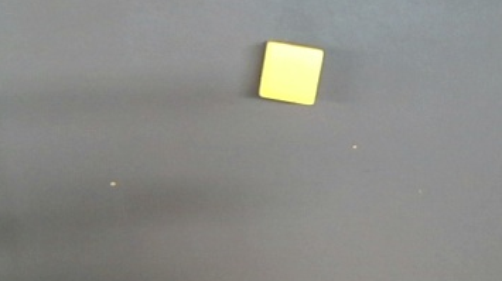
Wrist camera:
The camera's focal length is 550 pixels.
Input: Width across the block, please. Report lengths in millimetres.
Output: 58 millimeters
Input: Along the viewing direction, how far away is the block, in millimetres?
Output: 485 millimeters
